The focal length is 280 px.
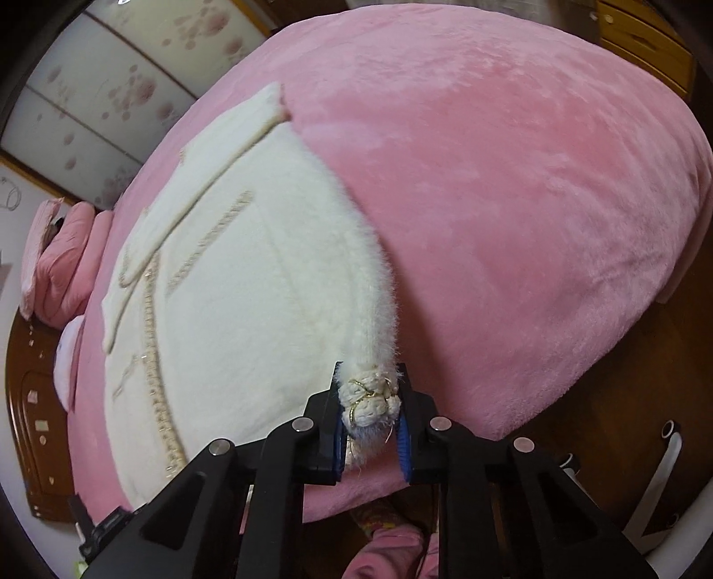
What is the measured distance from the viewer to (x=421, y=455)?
0.226ft

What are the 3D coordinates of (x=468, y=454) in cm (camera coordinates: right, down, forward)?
(3.0, 4.4, 6.3)

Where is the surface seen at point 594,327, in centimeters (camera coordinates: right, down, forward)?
(11.9, 1.6, 10.1)

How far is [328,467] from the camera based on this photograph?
65 mm

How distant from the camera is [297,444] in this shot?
7.1 cm

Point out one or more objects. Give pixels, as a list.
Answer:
- floral wardrobe (103,89)
- jacket (250,303)
- bed (513,200)

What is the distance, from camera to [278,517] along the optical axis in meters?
0.04

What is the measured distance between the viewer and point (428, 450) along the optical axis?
0.232 feet

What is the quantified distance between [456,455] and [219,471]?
0.07 meters

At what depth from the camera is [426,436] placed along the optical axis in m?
0.08

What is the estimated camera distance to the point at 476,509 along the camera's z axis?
0.04m

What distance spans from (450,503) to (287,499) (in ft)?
0.12

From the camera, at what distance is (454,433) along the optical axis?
73 mm
